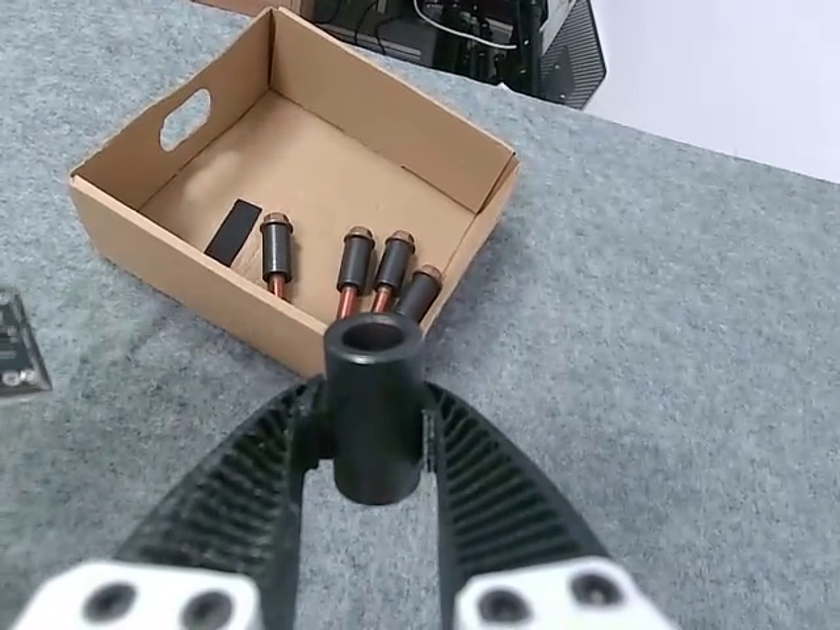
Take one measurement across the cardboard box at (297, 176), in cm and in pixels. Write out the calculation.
True size ≈ 19.0 cm
Opposite edges: (208, 319), (368, 62)
Apparent size = √((368 − 208)² + (319 − 62)²) = 303 px
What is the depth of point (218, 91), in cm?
37.8
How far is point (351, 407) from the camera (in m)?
0.120
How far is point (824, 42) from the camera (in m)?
0.585
